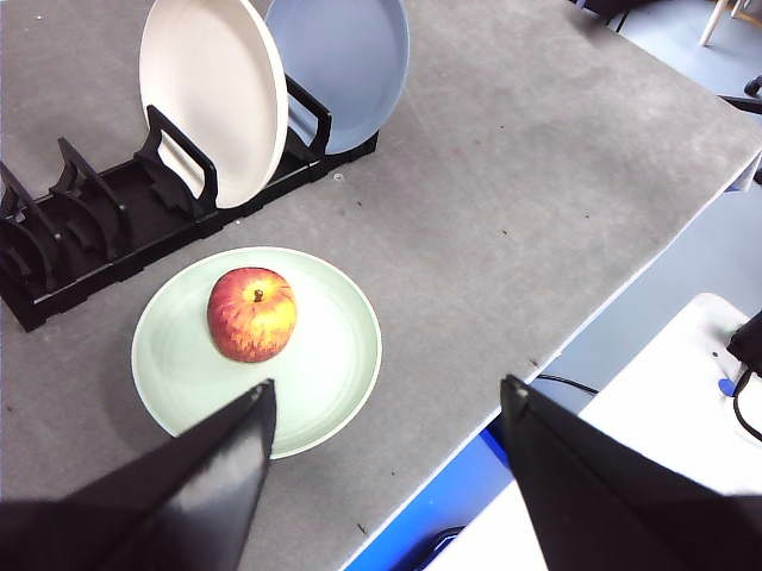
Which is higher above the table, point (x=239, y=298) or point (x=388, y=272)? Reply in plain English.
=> Of point (x=239, y=298) and point (x=388, y=272), point (x=239, y=298) is higher.
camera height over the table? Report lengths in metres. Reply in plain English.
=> The camera is 0.436 meters above the table.
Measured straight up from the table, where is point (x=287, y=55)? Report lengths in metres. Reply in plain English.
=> Measured up from the table, point (x=287, y=55) is at 0.071 meters.
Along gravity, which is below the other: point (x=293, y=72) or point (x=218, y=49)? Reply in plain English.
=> Of point (x=293, y=72) and point (x=218, y=49), point (x=293, y=72) is lower.
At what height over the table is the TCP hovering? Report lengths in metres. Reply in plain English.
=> The fingertips are 0.313 meters off the table.
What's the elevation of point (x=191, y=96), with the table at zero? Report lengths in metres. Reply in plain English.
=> Point (x=191, y=96) is 0.077 meters above the table.
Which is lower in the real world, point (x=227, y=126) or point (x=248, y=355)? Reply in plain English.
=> Of point (x=227, y=126) and point (x=248, y=355), point (x=248, y=355) is lower.
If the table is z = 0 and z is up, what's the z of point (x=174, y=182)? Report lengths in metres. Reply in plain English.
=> Relative to the table, the height of point (x=174, y=182) is 0.023 meters.
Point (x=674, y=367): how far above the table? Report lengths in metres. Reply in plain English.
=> Point (x=674, y=367) is 0.000 meters above the table.
